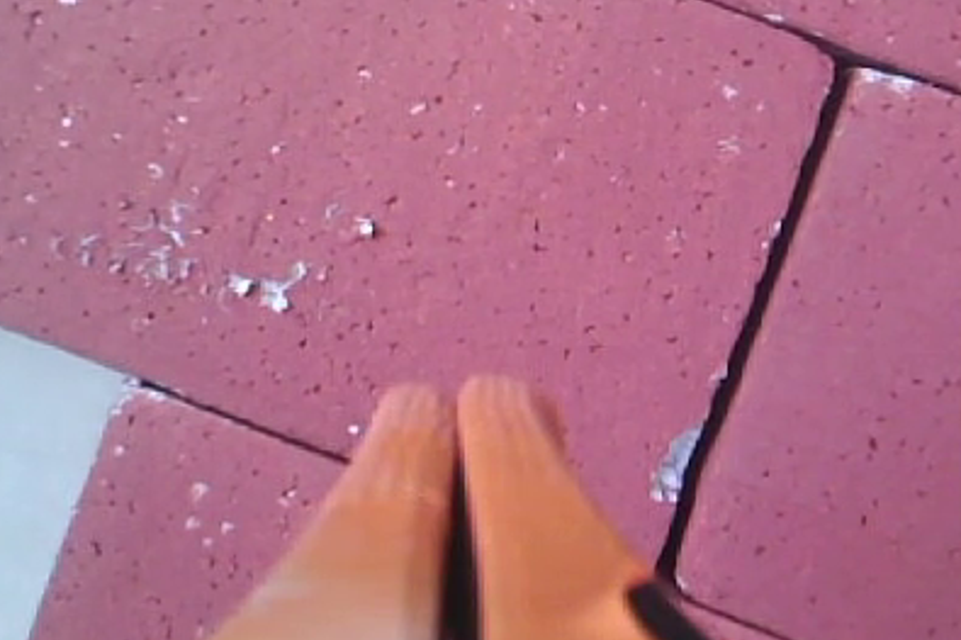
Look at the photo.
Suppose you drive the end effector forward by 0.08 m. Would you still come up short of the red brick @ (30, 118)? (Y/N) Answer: Y.
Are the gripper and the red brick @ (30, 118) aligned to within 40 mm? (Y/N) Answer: N.
